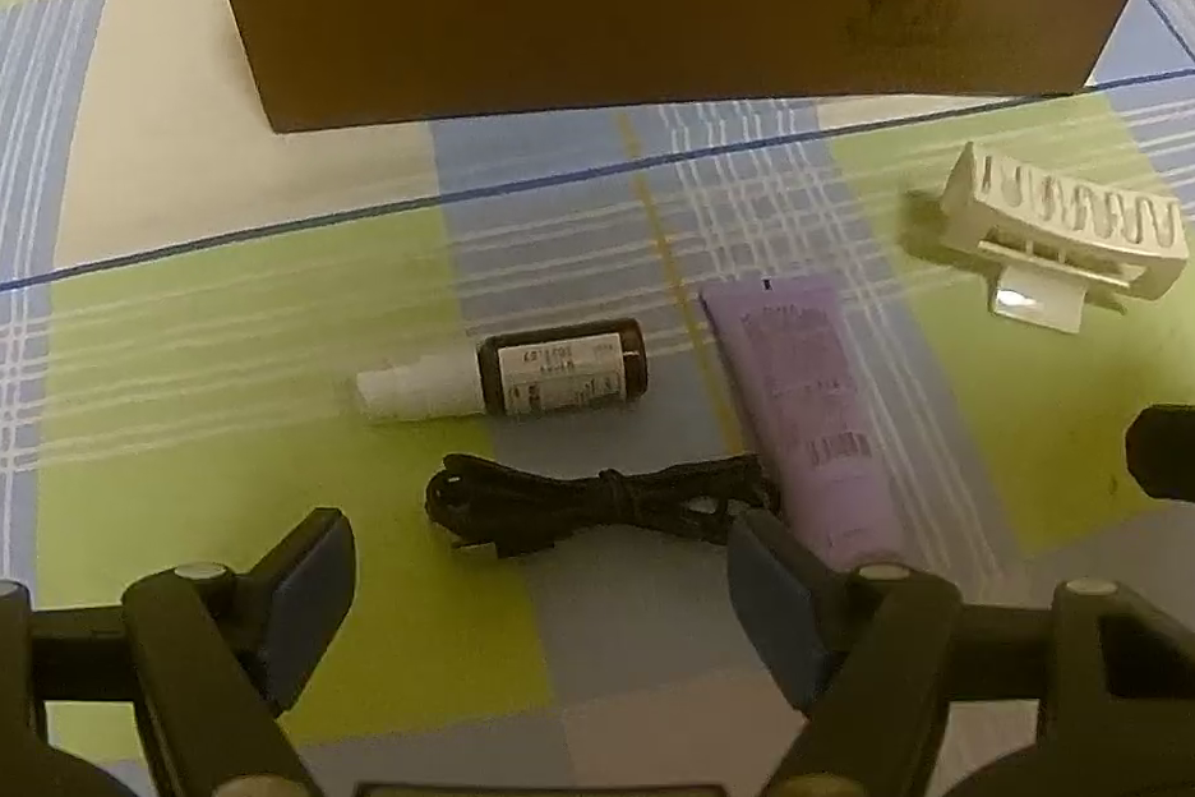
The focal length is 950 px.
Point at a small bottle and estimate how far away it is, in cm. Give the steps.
Position in the image: (584, 365)
Edge pixels: (358, 396), (646, 357)
Apparent size = √((646 - 358)² + (396 - 357)²) = 291 px
True size ≈ 8.5 cm
Depth = focal length · true size / apparent size = 950 · 8.5 / 291 = 27.7 cm
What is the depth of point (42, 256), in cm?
32.1
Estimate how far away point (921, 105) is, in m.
0.358
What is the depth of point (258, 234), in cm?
32.6
